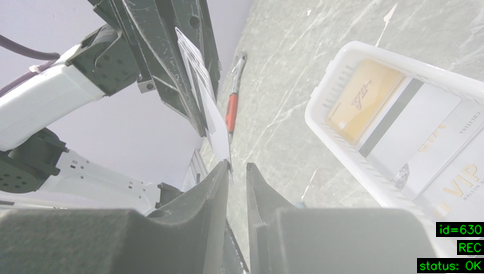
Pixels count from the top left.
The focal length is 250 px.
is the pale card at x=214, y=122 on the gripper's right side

nope

